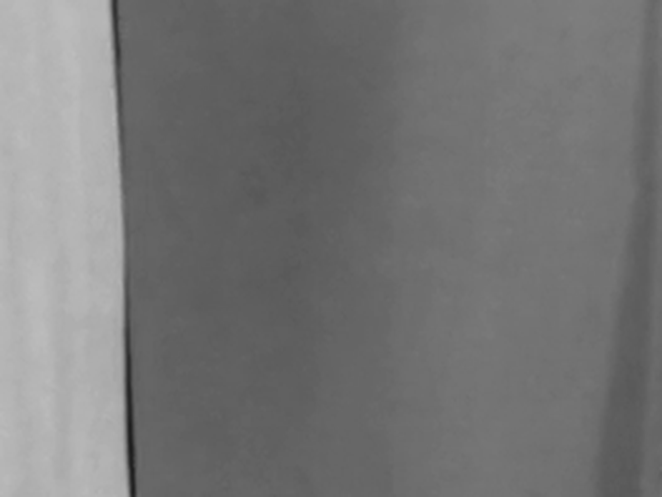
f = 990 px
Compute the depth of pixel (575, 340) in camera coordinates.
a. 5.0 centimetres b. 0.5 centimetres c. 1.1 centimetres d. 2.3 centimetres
a
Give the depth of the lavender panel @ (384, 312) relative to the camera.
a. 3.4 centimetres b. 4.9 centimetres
b
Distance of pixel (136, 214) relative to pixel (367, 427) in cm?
1.6 centimetres
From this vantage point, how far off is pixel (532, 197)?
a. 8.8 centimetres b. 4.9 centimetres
b
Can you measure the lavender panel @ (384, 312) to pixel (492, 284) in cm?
0.6 centimetres
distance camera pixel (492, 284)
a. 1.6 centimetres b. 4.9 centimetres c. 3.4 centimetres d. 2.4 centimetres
b
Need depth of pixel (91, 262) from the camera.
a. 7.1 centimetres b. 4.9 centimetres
b
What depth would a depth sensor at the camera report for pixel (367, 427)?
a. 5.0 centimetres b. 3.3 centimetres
a
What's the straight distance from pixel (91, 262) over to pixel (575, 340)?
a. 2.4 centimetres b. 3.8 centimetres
a
